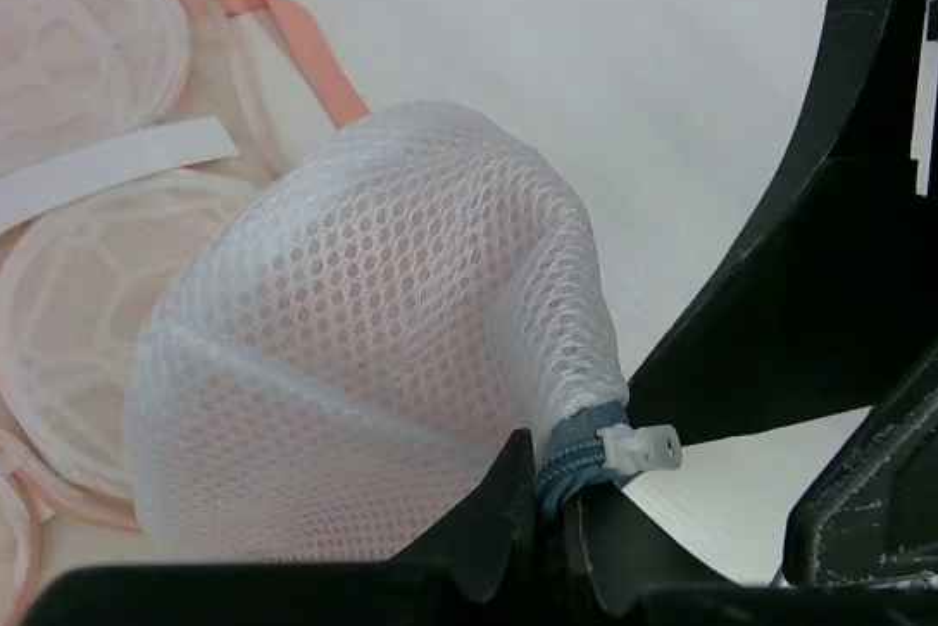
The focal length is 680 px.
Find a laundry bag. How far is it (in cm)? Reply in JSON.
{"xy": [366, 344], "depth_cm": 14.7}
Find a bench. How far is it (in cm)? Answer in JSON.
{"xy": [676, 85], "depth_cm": 43.7}
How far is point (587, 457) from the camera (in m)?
0.104
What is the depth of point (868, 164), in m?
0.144
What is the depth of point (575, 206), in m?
0.148
